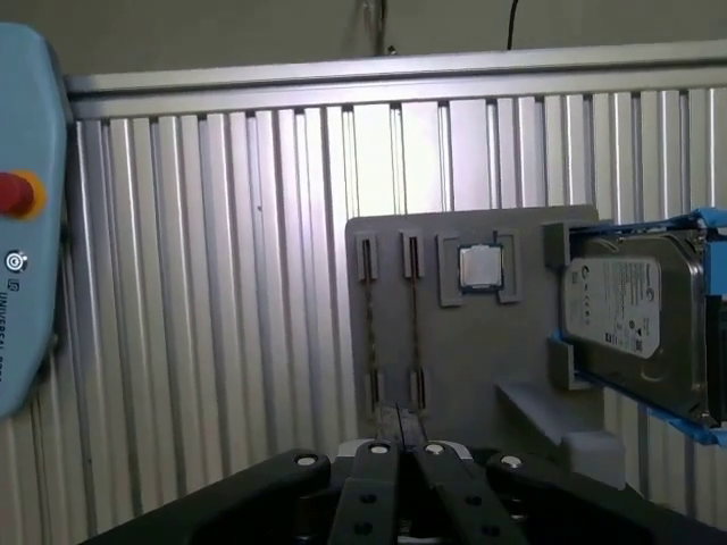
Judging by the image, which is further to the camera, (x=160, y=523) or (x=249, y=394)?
(x=249, y=394)

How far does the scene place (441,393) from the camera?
370mm

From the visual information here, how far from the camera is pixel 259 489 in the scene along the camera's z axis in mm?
94

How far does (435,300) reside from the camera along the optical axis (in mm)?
365

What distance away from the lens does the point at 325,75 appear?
362 millimetres

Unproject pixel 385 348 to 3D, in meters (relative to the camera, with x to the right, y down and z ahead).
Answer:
(0.018, 0.058, 0.367)

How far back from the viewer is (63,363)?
1.222 feet

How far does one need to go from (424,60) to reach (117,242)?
293 millimetres

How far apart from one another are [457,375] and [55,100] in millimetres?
373

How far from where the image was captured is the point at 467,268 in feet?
1.159

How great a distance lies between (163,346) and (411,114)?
28.1cm

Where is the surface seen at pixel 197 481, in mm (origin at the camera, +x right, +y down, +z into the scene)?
(-140, 172, 374)

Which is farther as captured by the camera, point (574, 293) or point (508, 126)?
point (508, 126)

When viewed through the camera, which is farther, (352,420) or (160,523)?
(352,420)

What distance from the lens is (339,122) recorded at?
0.365 metres

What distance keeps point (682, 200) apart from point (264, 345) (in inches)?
14.53

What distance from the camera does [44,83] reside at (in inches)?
12.79

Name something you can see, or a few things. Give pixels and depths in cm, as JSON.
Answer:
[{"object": "ram", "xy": [372, 324], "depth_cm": 36.6}, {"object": "grey tray", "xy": [477, 376], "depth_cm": 36.9}]
